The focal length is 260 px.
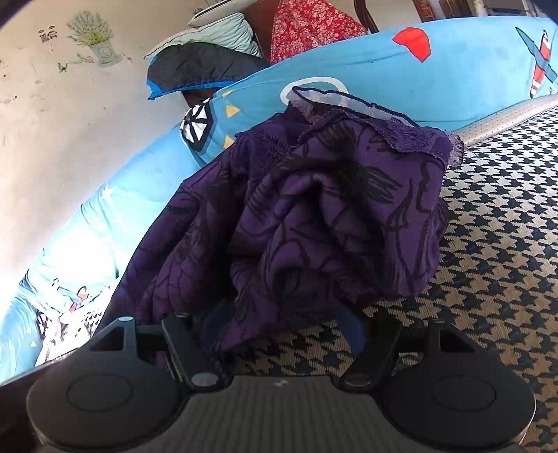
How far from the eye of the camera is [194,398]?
48 millimetres

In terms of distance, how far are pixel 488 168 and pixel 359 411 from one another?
0.310m

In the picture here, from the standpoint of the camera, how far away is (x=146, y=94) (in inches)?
42.96

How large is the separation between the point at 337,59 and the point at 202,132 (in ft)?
0.668

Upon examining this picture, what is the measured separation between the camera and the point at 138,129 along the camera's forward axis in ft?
3.471

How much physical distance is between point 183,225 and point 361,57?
298mm

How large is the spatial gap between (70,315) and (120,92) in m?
1.076

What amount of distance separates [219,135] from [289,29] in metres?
0.924

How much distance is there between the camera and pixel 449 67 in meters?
0.244

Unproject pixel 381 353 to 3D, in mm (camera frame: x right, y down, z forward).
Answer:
(29, 32, 65)

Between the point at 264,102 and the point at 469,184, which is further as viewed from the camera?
the point at 264,102

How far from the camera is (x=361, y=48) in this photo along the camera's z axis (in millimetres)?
259

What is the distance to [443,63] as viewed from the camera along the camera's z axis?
9.58 inches

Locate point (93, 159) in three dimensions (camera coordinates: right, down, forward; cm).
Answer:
(-79.2, -34.8, 85.0)

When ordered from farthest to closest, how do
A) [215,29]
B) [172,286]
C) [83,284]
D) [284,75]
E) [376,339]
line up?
[215,29] → [83,284] → [284,75] → [172,286] → [376,339]

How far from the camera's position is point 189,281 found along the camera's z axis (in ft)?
0.666

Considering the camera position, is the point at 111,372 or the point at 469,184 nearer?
the point at 111,372

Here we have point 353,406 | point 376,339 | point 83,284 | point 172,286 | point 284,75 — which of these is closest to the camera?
point 353,406

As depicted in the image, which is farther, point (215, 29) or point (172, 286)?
point (215, 29)

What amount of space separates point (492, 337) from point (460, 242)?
0.093 m

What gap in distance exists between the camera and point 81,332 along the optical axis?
391 mm

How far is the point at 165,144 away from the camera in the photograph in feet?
1.091

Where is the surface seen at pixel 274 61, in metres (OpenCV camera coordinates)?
(-0.027, -0.801, 0.958)
